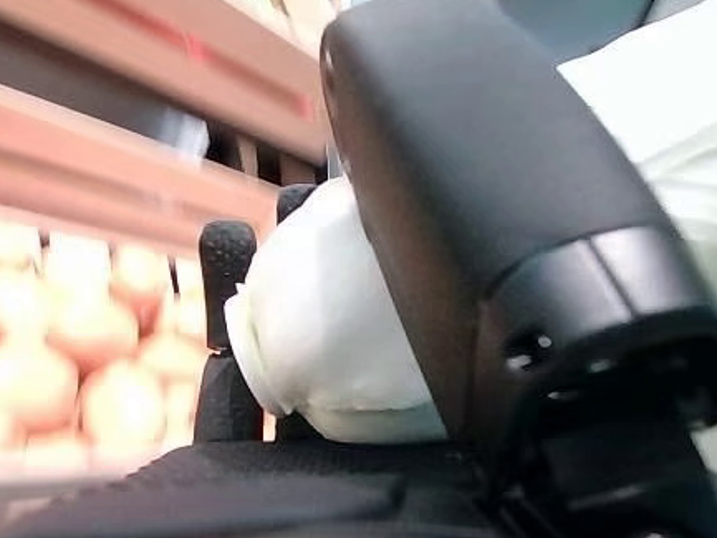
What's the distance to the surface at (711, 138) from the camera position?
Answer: 9.4 centimeters
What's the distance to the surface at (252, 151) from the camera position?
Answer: 64.2 centimeters
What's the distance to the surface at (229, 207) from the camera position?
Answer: 63.9 centimeters
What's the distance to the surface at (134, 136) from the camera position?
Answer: 57.6 centimeters
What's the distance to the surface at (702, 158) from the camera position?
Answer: 9.4 centimeters
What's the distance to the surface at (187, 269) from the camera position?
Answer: 63.1 centimeters
